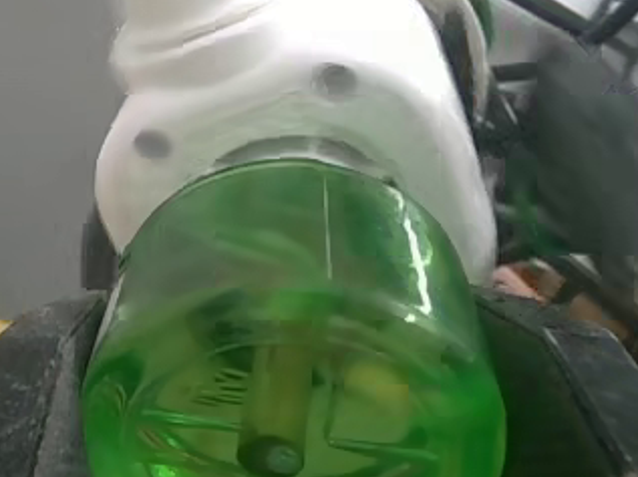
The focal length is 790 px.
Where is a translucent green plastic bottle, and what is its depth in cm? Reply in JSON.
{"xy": [292, 401], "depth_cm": 8.1}
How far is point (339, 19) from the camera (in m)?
0.107
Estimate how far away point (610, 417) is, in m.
0.066
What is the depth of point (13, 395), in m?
0.072
